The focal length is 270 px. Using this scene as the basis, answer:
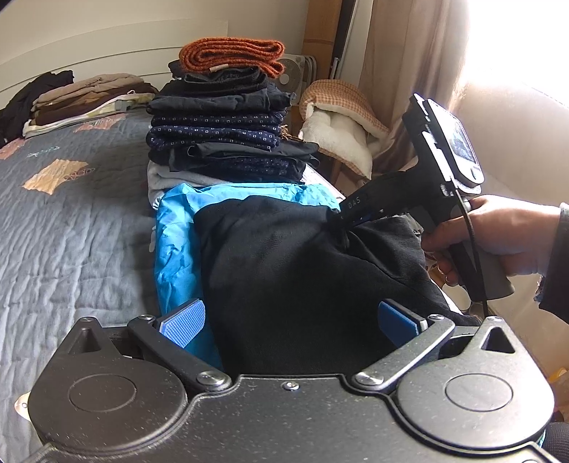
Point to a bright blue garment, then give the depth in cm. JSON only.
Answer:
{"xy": [172, 242], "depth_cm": 31.4}

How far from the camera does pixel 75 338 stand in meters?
0.069

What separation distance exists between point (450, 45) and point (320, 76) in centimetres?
86.6

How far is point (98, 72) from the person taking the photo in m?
1.059

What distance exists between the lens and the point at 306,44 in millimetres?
1393

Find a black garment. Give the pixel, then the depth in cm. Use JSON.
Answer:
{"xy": [284, 268], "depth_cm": 24.4}

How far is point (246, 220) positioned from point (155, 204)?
0.204 meters

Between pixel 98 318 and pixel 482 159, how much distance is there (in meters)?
1.092

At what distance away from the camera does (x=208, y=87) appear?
1.310ft

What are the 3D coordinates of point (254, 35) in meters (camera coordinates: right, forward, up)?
(-0.198, 1.380, 1.230)

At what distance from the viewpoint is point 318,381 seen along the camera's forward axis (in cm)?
6.0

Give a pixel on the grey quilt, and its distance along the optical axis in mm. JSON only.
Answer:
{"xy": [67, 232], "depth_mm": 368}

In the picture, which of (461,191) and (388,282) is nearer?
(461,191)

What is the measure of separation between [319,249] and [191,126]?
287mm

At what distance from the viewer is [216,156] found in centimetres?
38.4

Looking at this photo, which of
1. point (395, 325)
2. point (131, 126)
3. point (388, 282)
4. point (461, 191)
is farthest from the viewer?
point (131, 126)

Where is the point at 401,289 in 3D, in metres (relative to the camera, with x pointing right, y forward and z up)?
(0.107, 0.227, -0.052)

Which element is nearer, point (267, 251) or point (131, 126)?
point (267, 251)

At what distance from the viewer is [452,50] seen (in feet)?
2.128

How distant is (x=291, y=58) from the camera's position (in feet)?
4.329
